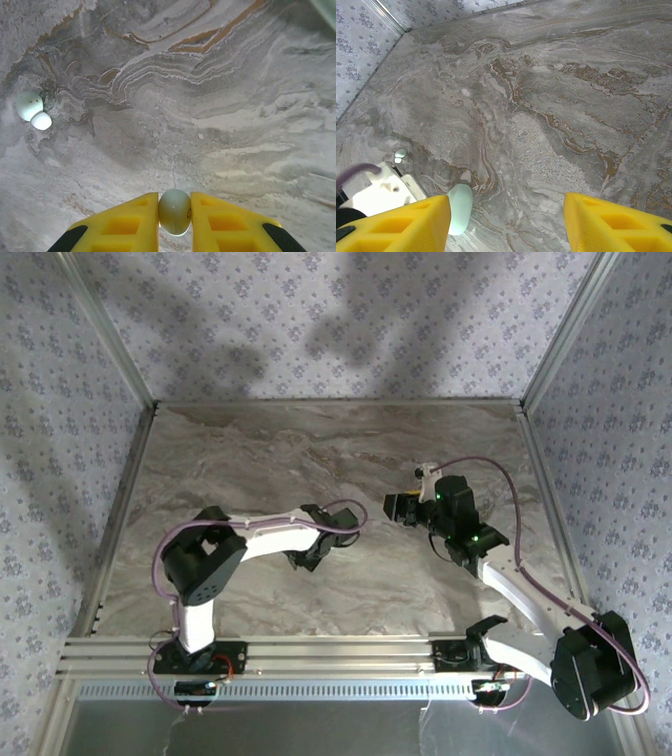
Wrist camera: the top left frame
Question: Please report the distance between the lens and the tiny white rounded earbud at 174,212. Give it in cm. Round it.
Answer: Approximately 8 centimetres

